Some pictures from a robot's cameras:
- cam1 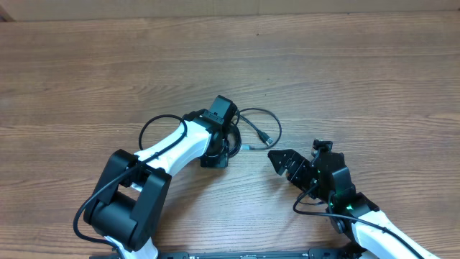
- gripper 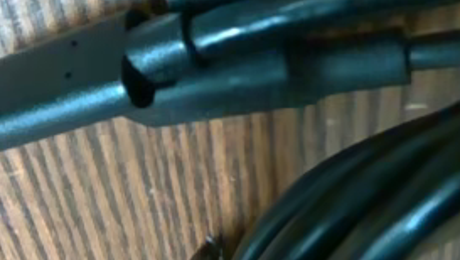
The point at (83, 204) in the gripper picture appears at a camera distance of 8.9 cm.
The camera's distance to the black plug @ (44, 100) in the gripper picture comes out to 6.6 cm.
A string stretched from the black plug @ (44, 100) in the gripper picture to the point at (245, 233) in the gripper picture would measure 4.2 cm.
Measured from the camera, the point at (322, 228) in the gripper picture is 6.8 cm away.
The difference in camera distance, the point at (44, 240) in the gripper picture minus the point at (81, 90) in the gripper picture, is 2.8 cm.
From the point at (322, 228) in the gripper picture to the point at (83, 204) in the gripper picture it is 4.0 cm.
